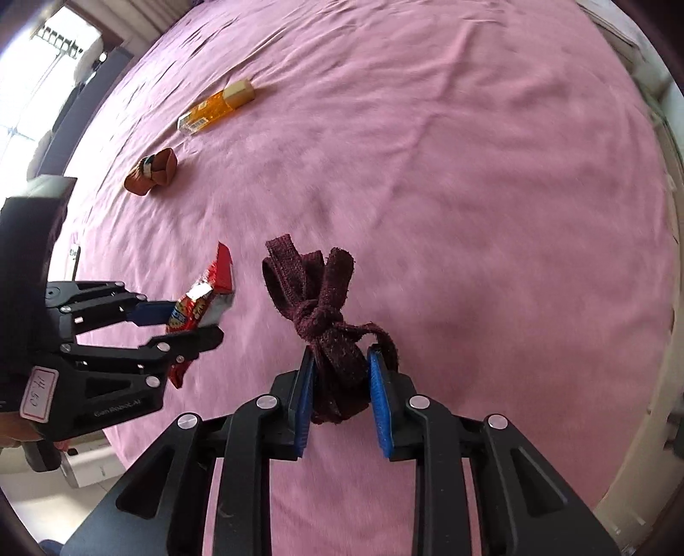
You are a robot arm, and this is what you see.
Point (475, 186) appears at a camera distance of 180 mm.
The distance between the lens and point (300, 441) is 67 mm.
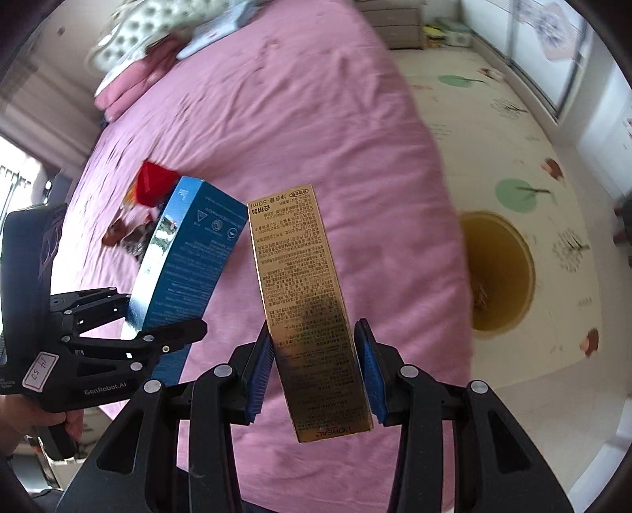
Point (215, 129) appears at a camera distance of 444 mm.
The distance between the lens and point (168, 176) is 385 mm.
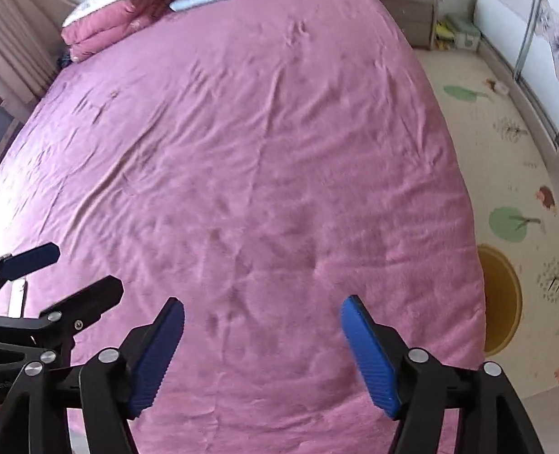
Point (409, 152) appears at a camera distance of 457 mm.
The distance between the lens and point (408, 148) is 460 mm.
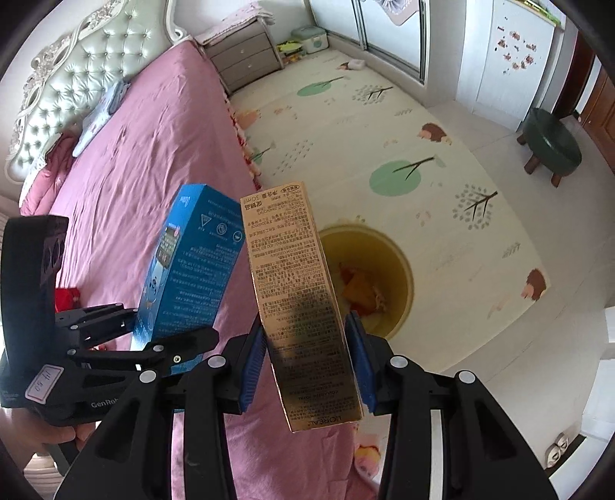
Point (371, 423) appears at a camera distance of 611 mm.
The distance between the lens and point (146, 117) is 538 mm.
